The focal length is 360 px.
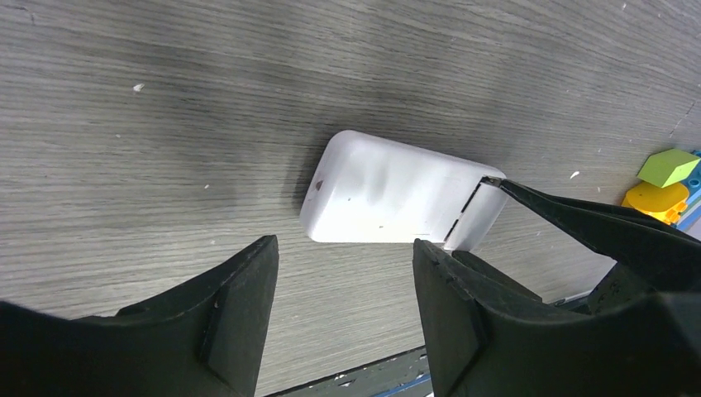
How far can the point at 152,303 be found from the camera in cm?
7.9

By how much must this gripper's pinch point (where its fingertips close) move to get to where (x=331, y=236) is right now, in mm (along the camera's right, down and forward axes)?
(-6, -1, 21)

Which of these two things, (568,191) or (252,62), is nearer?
(252,62)

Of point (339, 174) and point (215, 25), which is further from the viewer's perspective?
point (339, 174)

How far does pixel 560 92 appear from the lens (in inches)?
8.89

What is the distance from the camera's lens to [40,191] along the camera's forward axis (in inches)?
4.72

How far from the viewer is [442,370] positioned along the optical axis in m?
0.100

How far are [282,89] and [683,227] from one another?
1.782 ft

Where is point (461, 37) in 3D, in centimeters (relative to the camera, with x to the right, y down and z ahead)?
(5.2, -7.6, 16.7)

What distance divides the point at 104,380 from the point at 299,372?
9.37 inches

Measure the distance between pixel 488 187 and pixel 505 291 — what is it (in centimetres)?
13.7

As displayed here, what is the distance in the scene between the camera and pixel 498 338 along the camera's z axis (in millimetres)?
63

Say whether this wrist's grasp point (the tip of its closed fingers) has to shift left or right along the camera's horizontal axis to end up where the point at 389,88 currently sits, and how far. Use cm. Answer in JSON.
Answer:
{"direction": "right", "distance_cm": 2.1}

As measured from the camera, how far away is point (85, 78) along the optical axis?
0.109m

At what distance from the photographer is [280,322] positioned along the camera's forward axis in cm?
22.0

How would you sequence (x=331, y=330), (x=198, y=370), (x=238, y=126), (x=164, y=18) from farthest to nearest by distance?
(x=331, y=330) → (x=238, y=126) → (x=164, y=18) → (x=198, y=370)

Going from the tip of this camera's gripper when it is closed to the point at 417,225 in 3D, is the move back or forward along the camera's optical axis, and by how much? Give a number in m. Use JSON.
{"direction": "forward", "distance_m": 0.051}

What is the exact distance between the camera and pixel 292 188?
169mm

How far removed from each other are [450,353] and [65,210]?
13.8 centimetres

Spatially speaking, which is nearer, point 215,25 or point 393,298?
point 215,25

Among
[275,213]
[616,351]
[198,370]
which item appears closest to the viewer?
[616,351]

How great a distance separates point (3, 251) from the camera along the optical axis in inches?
4.91

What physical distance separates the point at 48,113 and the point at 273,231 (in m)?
0.098

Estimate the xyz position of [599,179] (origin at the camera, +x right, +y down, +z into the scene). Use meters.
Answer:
(0.231, -0.018, 0.328)

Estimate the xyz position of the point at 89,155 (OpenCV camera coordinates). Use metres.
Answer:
(-0.089, -0.015, 0.121)

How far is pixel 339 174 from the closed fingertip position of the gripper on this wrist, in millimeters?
29

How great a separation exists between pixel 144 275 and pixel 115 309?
22 mm
